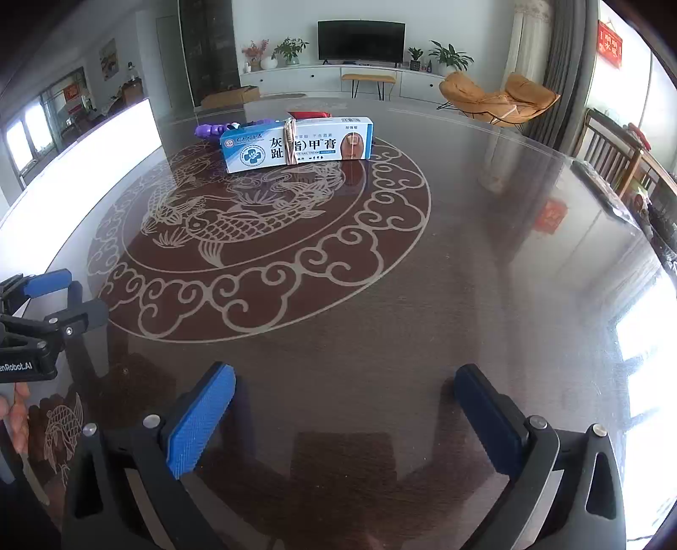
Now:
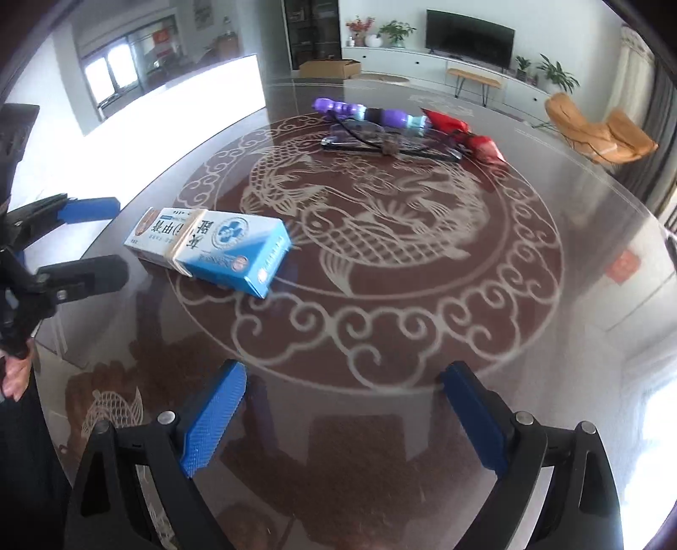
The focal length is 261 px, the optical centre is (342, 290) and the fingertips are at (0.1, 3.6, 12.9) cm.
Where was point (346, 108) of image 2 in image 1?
[222, 129]
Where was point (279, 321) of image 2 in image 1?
[170, 301]
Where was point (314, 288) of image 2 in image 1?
[194, 270]
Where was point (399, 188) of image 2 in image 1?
[264, 180]
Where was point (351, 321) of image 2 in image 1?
[223, 286]
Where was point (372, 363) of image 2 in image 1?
[242, 312]
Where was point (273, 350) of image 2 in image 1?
[167, 324]
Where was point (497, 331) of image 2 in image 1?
[357, 262]
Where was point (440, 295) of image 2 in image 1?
[298, 247]
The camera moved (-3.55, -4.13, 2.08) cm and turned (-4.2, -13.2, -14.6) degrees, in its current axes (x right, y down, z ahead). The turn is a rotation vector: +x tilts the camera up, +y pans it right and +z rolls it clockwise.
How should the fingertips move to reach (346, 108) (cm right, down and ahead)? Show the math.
In image 1: (222, 129)
Lens distortion: too large to triangulate
Estimated depth ≈ 22.9 cm
Right of the camera ≈ 0.4 cm
Down from the camera ≈ -19.4 cm
Offset = (right, down, depth) - fingertips = (0.4, -19.4, 22.9) - (0.1, 3.6, 12.9) = (0.3, -23.0, 10.0) cm
Would closing now pinch that exact spot? no
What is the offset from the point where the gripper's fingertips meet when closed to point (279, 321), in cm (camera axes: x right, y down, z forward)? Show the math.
In image 1: (170, 301)
Lens distortion: too large to triangulate
Estimated depth ≈ 12.9 cm
Right of the camera = (x - centre x) × depth / focal length = (279 - 342) × 12.9 / 261 = -3.1 cm
Down from the camera = (y - centre y) × depth / focal length = (321 - 290) × 12.9 / 261 = 1.5 cm
Offset = (right, down, depth) - fingertips = (-3.1, 1.5, 12.9) - (0.1, 3.6, 12.9) = (-3.2, -2.1, 0.0) cm
Would closing now pinch that exact spot? no
